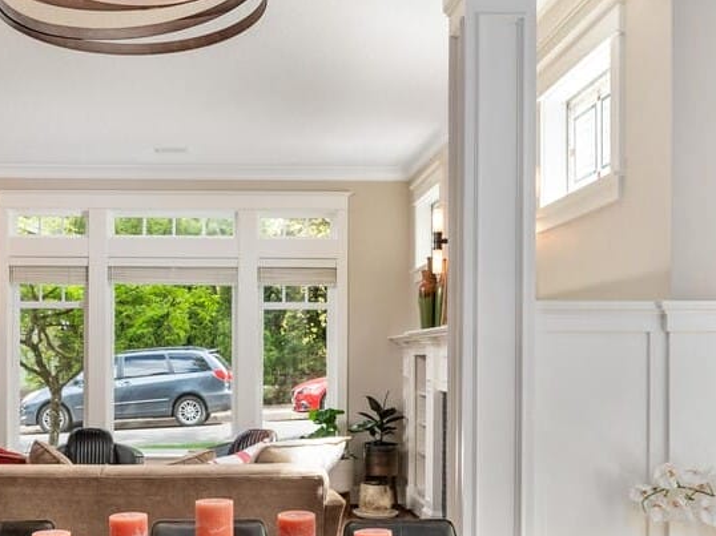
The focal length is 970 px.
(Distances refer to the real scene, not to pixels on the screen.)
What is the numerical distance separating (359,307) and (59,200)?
2594mm

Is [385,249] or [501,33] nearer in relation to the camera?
[501,33]

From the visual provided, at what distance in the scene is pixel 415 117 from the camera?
6.37 meters

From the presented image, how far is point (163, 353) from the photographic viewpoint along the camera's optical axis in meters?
7.89

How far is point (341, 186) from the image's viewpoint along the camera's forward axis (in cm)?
811

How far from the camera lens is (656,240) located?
3.58 meters

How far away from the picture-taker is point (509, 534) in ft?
10.4

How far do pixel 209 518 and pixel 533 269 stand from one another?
1845mm

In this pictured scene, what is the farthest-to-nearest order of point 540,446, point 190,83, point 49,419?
1. point 49,419
2. point 190,83
3. point 540,446

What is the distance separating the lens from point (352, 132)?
6.76 meters

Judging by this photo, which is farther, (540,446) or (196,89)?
(196,89)

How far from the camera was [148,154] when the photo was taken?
24.3ft

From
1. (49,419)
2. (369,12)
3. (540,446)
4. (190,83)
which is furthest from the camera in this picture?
(49,419)

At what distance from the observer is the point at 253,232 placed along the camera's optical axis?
8.00 m

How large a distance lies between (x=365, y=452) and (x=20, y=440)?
278 cm

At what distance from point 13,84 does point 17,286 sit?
270 cm

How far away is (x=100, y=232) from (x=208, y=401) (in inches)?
65.0

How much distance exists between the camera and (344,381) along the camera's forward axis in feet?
26.2

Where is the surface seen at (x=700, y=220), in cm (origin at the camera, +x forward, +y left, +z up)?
(348, -113, 15)

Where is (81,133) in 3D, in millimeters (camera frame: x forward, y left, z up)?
(6638, 1911, 922)

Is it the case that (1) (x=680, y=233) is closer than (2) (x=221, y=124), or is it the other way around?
(1) (x=680, y=233)

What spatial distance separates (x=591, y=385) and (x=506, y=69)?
3.50 feet

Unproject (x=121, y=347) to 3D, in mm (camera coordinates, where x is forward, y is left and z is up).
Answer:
(7824, 1951, -658)
